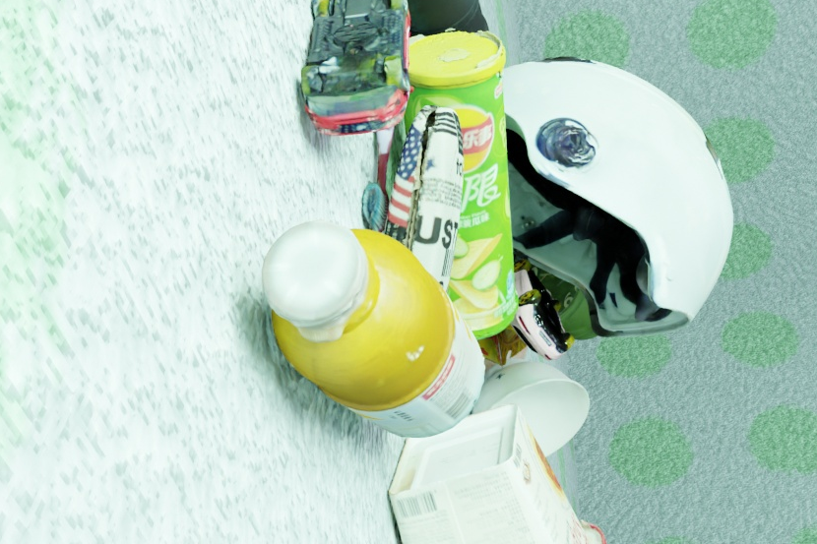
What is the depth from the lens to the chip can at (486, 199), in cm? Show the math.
Opposite edges: (462, 31), (478, 338)
Actual size across the view ≈ 21.5 cm
Size in pixels = √((478 − 462)² + (338 − 31)²) = 307 px
Focal length ≈ 900 px
Distance = focal length × actual size ÷ size in pixels = 900 × 21.5 ÷ 307 = 63.0 cm
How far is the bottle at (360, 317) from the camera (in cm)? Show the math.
Opposite edges: (280, 235), (464, 418)
Actual size across the view ≈ 11.3 cm
Size in pixels = √((464 − 280)² + (418 − 235)²) = 260 px
Distance = focal length × actual size ÷ size in pixels = 900 × 11.3 ÷ 260 = 39.1 cm
